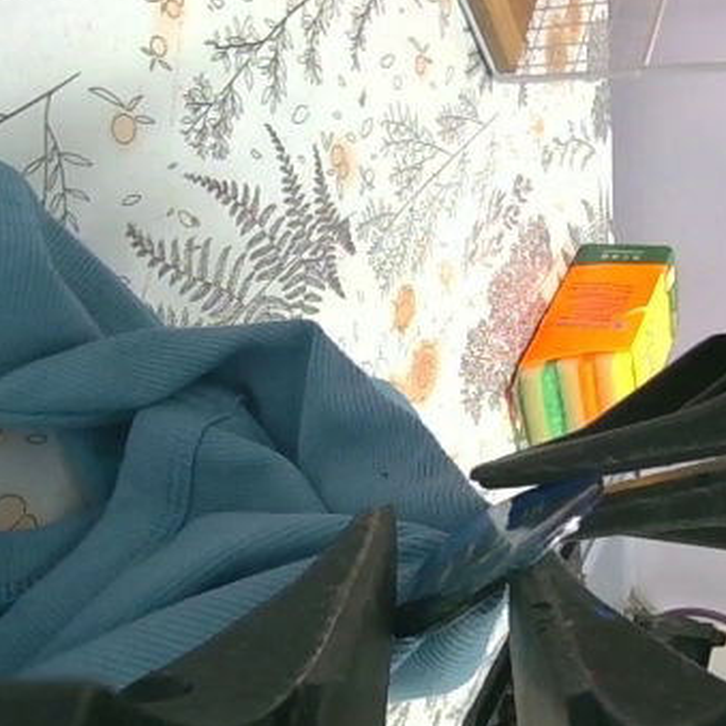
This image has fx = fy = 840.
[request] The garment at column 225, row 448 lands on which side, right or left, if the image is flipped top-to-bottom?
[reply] Left
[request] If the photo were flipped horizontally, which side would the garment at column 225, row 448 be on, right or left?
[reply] Right
